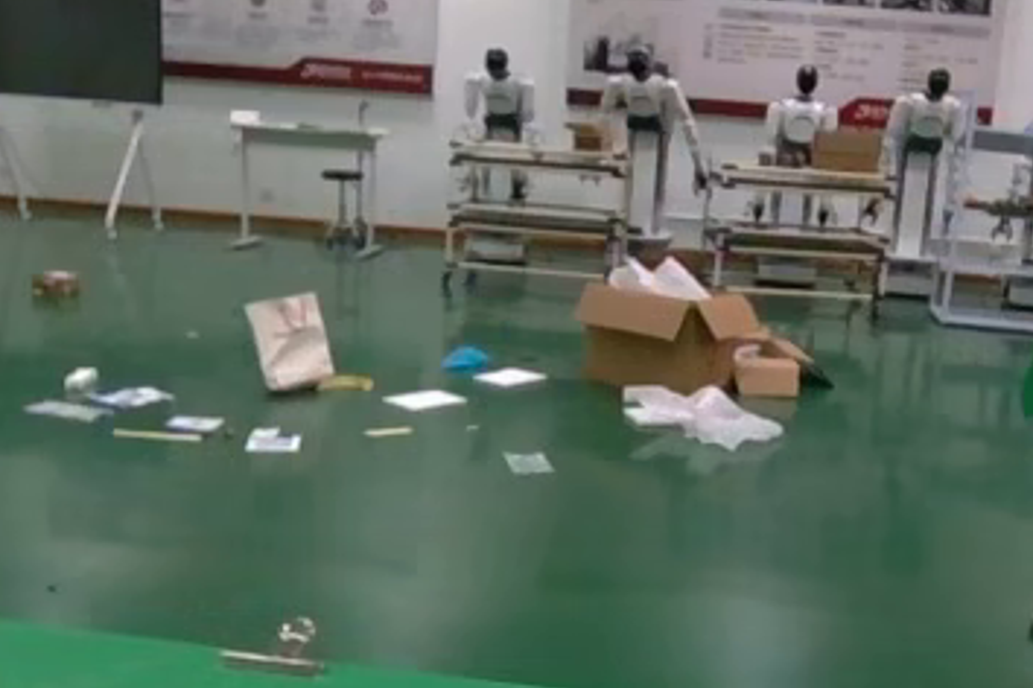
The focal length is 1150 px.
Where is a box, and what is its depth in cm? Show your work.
Position in the image: (646, 339)
Edge pixels: (588, 333), (734, 345)
Apparent span = √((734 − 588)² + (345 − 333)²) = 146 px
True span ≈ 58.6 cm
Distance from the camera = focal length × true span / apparent span = 1150 × 58.6 / 146 = 461.6 cm
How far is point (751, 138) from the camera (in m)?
7.202
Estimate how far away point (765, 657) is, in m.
2.577
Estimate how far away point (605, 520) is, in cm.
330.8
